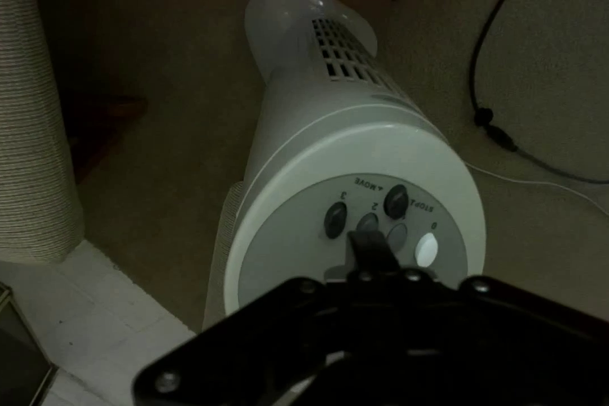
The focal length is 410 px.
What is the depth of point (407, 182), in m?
0.211
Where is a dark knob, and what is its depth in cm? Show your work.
Position in the image: (396, 198)
Opposite edges: (391, 217), (402, 185)
Size in pixels = √((402 - 391)² + (217 - 185)²) = 34 px
Actual size ≈ 1.7 cm
Distance from the camera = focal length × actual size / size in pixels = 410 × 1.7 / 34 = 20.5 cm
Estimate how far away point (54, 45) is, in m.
0.869
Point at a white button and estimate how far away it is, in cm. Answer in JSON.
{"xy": [427, 248], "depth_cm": 21.9}
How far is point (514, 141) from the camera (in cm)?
98.4
